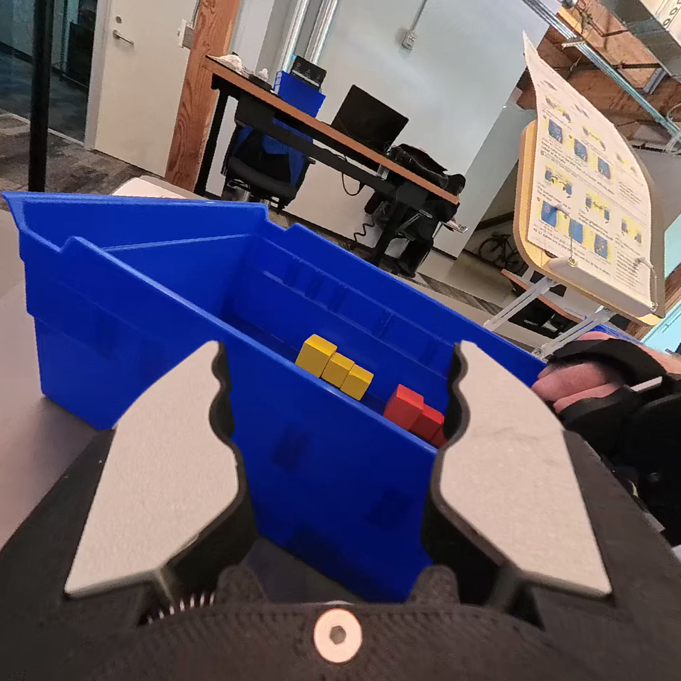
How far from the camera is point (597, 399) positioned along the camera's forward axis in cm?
19.4

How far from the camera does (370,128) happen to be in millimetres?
1930

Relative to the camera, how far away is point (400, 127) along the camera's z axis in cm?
192.3

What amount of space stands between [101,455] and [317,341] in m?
0.24

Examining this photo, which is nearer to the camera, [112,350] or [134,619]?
[134,619]

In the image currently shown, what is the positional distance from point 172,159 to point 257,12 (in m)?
1.73

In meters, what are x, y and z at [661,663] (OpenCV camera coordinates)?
(0.042, 0.043, 0.046)

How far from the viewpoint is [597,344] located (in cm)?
22.7

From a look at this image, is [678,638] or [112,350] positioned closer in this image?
[678,638]

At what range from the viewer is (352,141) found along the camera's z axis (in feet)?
5.41

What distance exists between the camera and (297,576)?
0.564 ft

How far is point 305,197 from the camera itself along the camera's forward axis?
15.352 ft

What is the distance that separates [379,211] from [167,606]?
190.23 inches

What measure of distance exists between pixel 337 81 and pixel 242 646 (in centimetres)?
492.8

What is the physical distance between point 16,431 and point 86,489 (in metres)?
0.15

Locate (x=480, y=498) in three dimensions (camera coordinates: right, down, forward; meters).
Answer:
(0.026, 0.030, 0.069)

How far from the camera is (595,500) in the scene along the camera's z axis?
68mm

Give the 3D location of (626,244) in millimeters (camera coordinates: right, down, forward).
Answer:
(452, -146, 614)

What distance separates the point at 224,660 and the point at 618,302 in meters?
0.68

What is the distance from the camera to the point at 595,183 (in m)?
0.60

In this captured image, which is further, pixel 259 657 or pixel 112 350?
pixel 112 350
